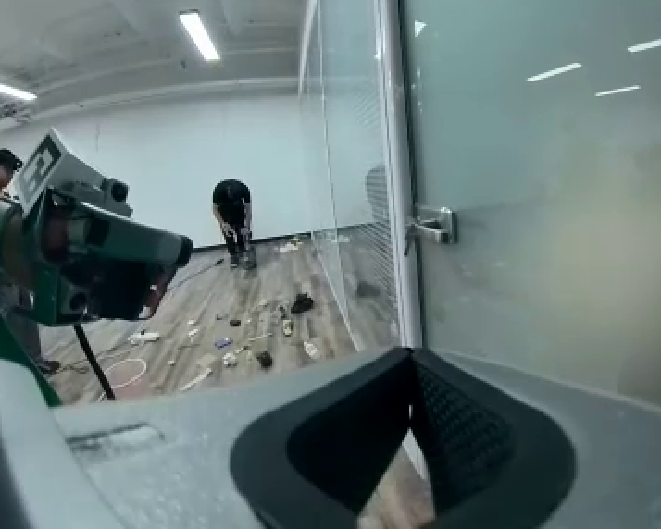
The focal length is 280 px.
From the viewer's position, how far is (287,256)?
4.200m

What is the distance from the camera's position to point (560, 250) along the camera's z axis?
238 millimetres

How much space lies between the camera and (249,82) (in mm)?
4124

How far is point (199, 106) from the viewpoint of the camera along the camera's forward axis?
13.787 ft

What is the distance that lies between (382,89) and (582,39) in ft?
1.611

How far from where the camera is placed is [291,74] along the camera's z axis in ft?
13.626

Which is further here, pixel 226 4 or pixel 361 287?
pixel 226 4

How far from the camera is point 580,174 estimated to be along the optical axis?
0.619 feet

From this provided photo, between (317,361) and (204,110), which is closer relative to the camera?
(317,361)

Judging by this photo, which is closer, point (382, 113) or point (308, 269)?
point (382, 113)

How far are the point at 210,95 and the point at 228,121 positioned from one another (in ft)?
1.804

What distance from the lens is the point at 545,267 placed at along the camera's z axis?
26.7 cm

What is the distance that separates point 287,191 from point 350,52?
4051mm

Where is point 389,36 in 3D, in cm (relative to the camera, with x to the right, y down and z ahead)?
(10.7, -51.7, 49.5)

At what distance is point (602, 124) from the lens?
0.486 feet

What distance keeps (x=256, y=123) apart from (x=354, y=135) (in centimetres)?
417.5

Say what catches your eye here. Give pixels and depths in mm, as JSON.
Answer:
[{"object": "handle", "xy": [434, 222], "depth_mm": 515}]

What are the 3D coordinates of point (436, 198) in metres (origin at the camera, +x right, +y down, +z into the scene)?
(0.205, -0.127, 0.511)
